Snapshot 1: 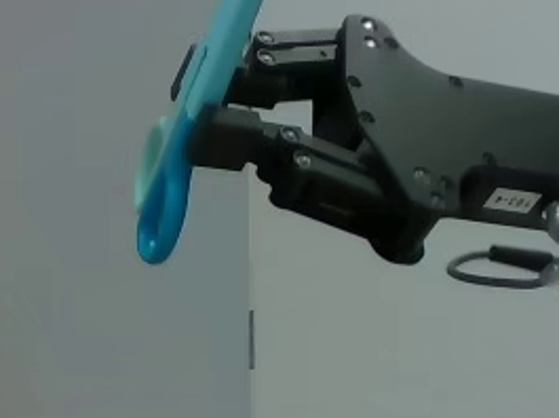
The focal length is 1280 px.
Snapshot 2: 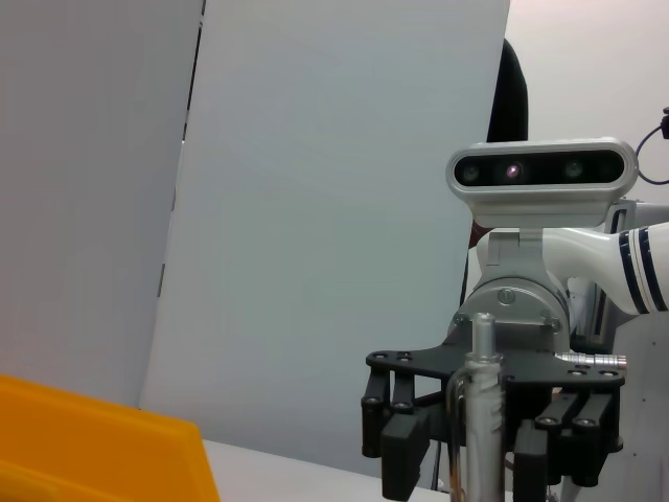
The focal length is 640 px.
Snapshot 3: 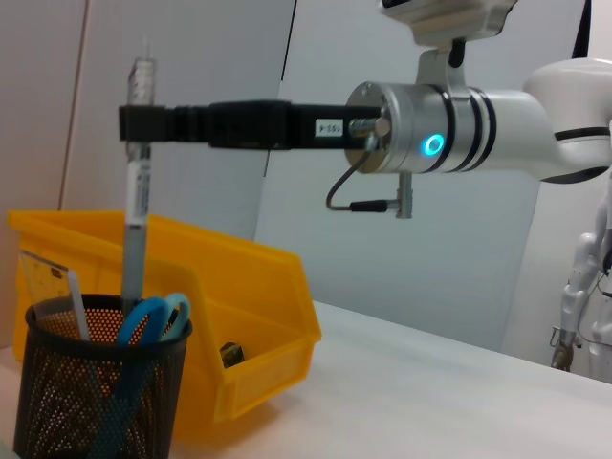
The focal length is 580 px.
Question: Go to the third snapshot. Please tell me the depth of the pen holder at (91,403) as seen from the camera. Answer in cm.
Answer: 27.2

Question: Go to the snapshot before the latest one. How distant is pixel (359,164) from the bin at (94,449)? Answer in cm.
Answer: 49.1

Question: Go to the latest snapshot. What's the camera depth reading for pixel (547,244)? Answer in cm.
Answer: 231.7

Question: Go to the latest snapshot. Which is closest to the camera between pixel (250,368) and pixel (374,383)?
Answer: pixel (250,368)

